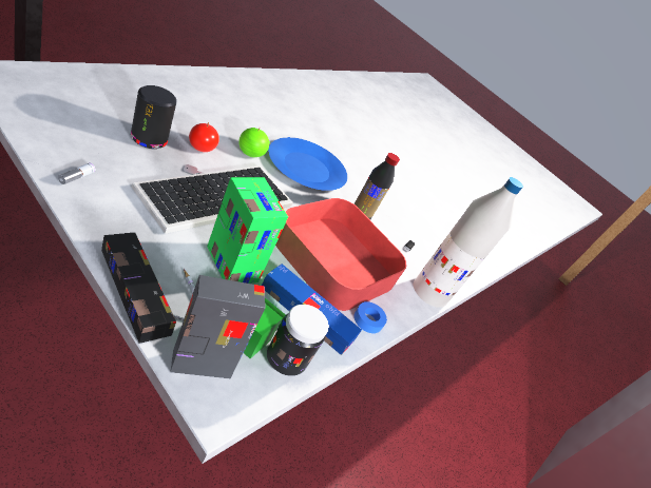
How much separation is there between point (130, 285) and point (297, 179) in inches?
20.34

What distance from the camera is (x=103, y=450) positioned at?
1333 mm

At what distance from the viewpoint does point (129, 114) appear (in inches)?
44.69

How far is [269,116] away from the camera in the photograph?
1375 millimetres

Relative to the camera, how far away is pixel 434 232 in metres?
1.279

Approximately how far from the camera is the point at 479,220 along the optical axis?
92.8 cm

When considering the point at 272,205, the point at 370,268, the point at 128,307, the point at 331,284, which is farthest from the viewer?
the point at 370,268

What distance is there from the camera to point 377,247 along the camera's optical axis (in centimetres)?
109.1

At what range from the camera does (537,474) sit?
1761 millimetres

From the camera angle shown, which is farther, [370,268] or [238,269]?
[370,268]

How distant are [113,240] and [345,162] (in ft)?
2.295

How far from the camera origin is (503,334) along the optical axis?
232.2 cm

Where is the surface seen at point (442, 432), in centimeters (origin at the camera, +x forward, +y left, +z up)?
(178.2, -41.8, -67.2)

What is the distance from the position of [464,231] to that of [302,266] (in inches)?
12.50

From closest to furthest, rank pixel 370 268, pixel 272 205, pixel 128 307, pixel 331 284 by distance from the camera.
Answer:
pixel 128 307, pixel 272 205, pixel 331 284, pixel 370 268

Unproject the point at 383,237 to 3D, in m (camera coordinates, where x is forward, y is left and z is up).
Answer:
(1.072, -0.124, 0.014)

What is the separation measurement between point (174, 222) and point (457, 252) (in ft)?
1.754

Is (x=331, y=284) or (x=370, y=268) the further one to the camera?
(x=370, y=268)

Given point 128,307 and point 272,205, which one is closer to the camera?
point 128,307

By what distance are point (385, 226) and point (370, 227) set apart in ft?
0.429

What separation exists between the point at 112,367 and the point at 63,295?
29.7 centimetres

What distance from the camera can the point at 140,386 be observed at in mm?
1493

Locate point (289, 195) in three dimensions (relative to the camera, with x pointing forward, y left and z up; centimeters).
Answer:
(115.0, 8.0, 11.0)
